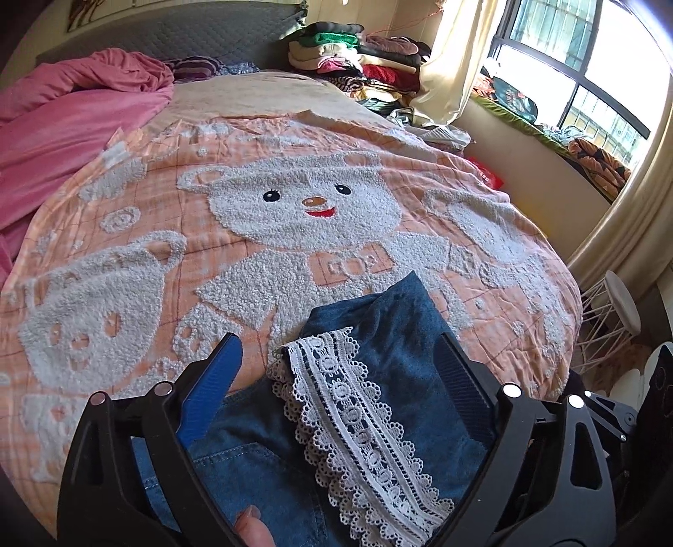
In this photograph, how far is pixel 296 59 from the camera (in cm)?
139.3

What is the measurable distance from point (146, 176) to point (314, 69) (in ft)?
4.930

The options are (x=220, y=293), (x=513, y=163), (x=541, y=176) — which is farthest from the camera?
(x=513, y=163)

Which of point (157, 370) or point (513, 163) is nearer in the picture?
point (157, 370)

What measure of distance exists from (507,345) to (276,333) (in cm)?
27.2

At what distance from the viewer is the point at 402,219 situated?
386 mm

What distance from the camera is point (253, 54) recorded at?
51.74 inches

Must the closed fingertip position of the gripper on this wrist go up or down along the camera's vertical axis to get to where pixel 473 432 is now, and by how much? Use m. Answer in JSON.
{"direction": "down", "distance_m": 0.022}

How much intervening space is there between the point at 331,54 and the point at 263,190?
5.009ft

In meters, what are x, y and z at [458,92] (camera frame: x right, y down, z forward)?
(0.827, -1.187, 1.302)

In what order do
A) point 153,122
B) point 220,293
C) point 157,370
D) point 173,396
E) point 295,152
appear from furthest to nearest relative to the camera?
point 153,122, point 295,152, point 220,293, point 157,370, point 173,396

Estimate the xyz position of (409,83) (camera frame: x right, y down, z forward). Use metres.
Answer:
(0.538, -1.343, 1.480)

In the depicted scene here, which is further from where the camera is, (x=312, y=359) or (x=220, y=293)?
(x=220, y=293)

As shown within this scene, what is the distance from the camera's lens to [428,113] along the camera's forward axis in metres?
1.460

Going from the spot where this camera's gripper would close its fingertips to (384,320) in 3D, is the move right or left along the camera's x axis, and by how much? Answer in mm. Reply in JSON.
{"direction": "right", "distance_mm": 41}

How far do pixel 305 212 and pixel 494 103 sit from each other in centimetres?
185.0

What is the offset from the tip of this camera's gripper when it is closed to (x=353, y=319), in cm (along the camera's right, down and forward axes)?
(1.5, 0.9, 9.2)

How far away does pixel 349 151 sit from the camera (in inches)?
18.72

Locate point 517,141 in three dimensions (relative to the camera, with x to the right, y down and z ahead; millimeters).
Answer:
(1210, -849, 1262)

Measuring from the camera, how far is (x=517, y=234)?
46.3 cm

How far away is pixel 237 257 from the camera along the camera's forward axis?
0.264 metres

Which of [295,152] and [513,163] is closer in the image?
[295,152]

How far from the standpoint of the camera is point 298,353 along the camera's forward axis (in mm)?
171

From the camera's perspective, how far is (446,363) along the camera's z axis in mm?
98

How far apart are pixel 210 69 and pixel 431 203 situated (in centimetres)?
158.5

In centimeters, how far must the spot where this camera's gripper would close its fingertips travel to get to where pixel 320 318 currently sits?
8.6

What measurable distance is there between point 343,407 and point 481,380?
0.111 m
